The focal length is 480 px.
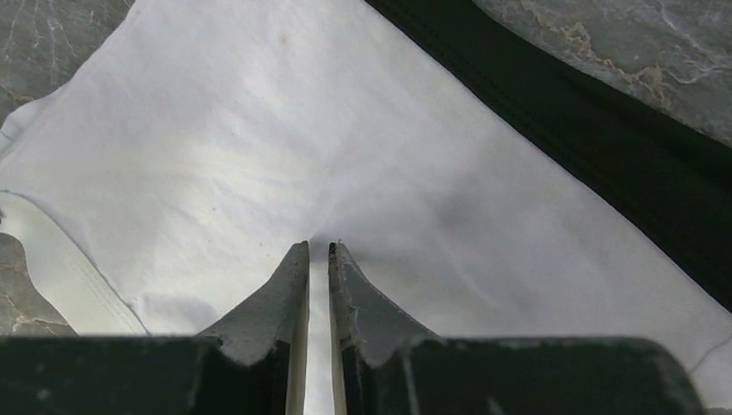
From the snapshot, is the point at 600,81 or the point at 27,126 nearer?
the point at 600,81

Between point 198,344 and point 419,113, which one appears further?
point 419,113

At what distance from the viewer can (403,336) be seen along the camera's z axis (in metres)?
0.079

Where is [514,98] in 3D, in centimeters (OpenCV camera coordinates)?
(4.3, -3.2, 14.3)

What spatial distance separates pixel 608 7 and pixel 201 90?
12.7 cm

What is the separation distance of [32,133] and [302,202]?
0.114m

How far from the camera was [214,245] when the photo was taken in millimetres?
168

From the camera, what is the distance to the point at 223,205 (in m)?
0.164

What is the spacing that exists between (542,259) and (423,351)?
12.4 cm

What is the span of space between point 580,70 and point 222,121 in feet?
0.368

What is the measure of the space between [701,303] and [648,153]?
0.154 ft

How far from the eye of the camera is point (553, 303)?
0.153 metres

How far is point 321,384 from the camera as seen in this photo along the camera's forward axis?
17.4 cm

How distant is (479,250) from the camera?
0.505ft

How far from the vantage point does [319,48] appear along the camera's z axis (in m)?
0.149

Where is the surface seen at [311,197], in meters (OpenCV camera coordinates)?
(-0.019, -0.004, 0.159)

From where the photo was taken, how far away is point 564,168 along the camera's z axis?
14.5 cm

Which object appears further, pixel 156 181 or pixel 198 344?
pixel 156 181

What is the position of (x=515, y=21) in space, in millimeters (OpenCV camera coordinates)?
(43, -55, 142)

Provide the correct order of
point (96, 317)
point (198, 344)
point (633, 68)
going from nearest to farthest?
point (198, 344) → point (633, 68) → point (96, 317)

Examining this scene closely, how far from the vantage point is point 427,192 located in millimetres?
152

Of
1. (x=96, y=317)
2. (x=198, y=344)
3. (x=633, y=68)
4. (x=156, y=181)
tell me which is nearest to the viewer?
(x=198, y=344)

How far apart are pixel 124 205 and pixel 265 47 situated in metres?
0.081
